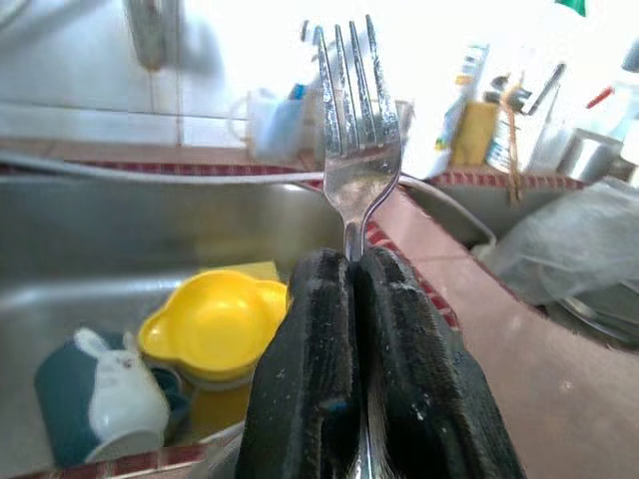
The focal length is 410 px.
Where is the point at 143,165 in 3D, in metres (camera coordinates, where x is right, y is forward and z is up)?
(-0.196, 0.439, 0.079)

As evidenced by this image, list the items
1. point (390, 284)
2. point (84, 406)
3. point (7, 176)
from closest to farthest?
point (390, 284), point (84, 406), point (7, 176)

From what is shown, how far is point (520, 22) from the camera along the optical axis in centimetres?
56.0

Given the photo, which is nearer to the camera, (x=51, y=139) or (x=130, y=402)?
(x=130, y=402)

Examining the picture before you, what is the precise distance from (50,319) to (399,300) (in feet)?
1.568

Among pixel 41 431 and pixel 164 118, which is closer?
pixel 41 431

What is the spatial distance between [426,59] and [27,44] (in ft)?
1.408

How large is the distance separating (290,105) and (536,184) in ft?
1.361

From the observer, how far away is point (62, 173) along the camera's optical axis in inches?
15.84

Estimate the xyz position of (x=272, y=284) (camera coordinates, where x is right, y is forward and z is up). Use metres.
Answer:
(-0.052, 0.422, -0.050)

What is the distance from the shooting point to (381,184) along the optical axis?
118 mm

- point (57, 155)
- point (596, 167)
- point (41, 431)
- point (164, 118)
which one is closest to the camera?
point (41, 431)

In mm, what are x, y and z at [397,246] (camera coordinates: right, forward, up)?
(69, 367, -9)

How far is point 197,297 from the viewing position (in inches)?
16.14

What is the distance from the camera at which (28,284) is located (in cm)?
43.0

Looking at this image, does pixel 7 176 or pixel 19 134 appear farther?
pixel 19 134

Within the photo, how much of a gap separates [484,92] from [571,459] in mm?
534

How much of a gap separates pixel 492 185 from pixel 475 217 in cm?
5.3

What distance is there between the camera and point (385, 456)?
62mm

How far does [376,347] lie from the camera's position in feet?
0.221

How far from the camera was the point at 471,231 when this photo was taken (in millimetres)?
608

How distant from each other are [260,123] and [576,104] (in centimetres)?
49.1

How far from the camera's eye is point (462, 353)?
0.065m
